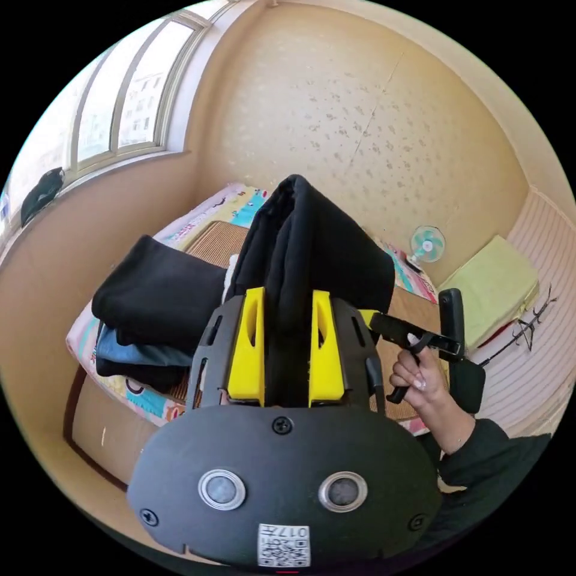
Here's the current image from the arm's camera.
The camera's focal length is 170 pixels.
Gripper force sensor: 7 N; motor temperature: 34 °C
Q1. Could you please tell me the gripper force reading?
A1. The gripper force reading is 7 N.

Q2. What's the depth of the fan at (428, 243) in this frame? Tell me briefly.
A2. The fan at (428, 243) sits 1125 mm from the camera.

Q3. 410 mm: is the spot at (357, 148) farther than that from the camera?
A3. Yes

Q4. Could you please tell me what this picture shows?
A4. A hand-held gripper with yellow jaws holds a folded black cloth above a bed in a room with a large window.

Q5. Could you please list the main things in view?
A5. Gripper, folded dark clothes, bed, fan, window, hand

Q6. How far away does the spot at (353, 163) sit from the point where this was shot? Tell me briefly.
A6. In this image, the depth of the spot at (353, 163) is roughly 1028 mm.

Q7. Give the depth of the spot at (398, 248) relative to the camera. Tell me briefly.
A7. The camera sees the spot at (398, 248) at a depth of 1450 mm.

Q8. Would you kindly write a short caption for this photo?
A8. Folding clothes with a hand-held gripper

